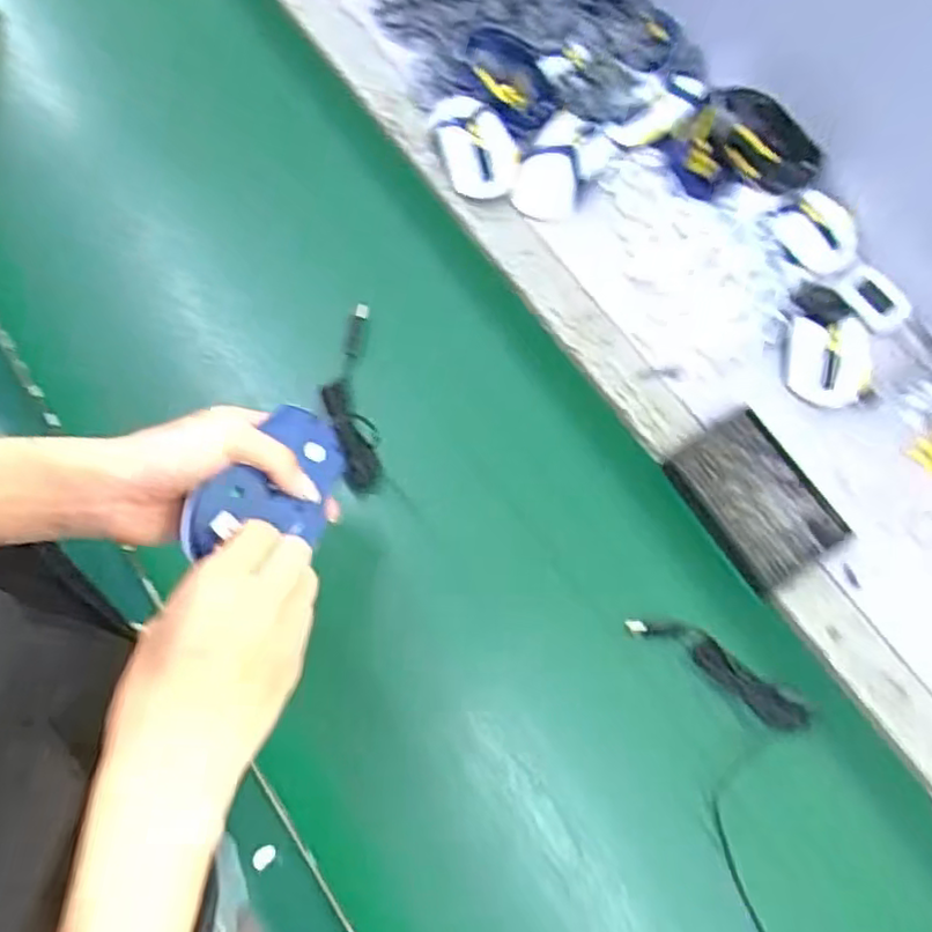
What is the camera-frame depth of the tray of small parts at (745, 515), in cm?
60.3
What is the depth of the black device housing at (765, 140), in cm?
67.1
